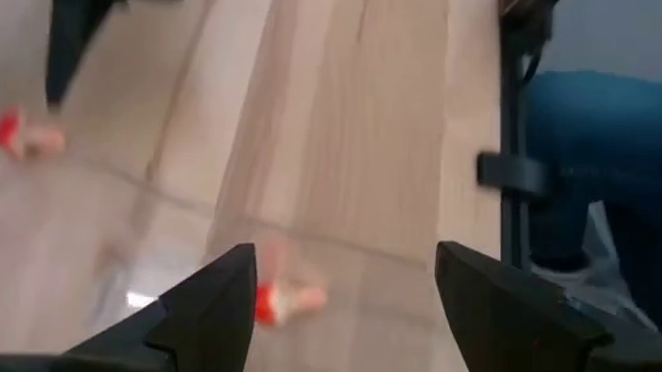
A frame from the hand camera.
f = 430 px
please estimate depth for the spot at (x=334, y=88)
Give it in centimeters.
Looks like 30.6 centimeters.

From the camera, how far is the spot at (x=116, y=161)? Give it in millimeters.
Depth: 254 millimeters.

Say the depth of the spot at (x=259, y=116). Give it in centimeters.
The depth is 28.5 centimeters.

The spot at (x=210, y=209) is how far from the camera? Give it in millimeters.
Looks like 255 millimeters.

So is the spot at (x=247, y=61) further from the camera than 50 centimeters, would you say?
No

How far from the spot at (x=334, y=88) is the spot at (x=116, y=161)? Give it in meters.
Just about 0.154 meters.

